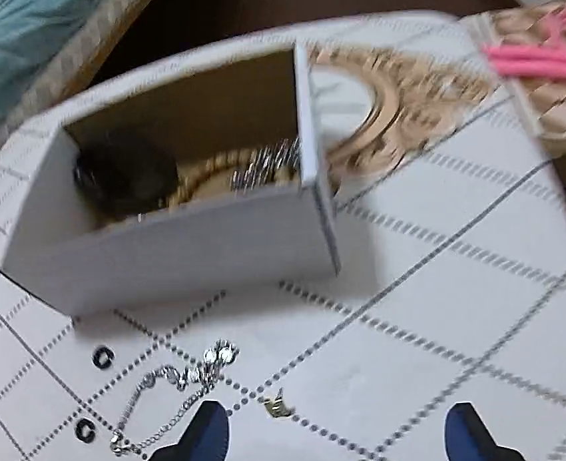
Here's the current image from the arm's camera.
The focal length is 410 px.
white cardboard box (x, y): (200, 244)
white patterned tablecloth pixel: (405, 317)
